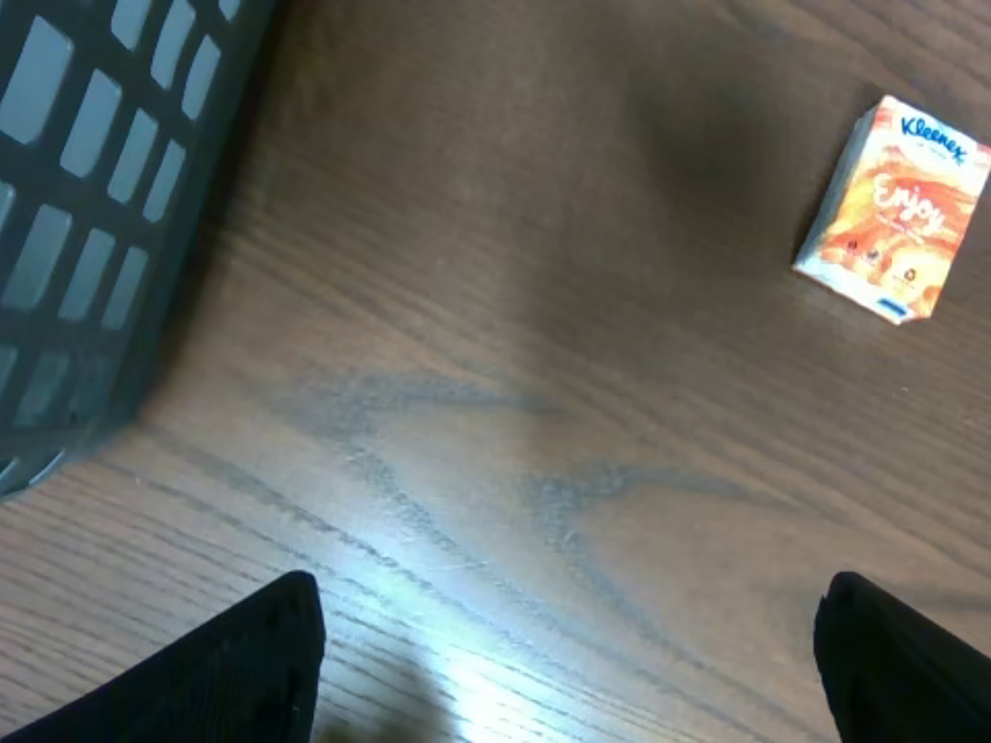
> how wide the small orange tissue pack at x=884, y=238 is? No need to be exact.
My estimate is 5 cm.
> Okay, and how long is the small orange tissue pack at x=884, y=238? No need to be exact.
Best guess, 7 cm.
